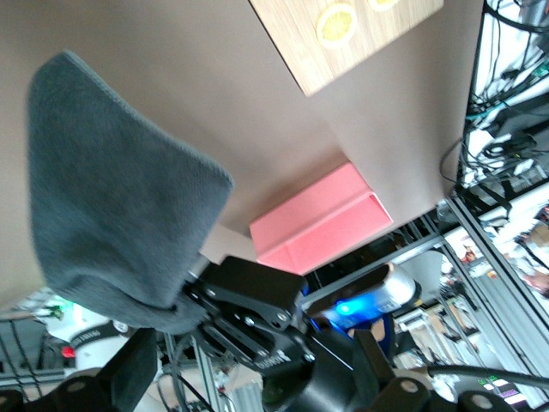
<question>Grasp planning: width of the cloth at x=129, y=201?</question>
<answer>11.0 cm</answer>
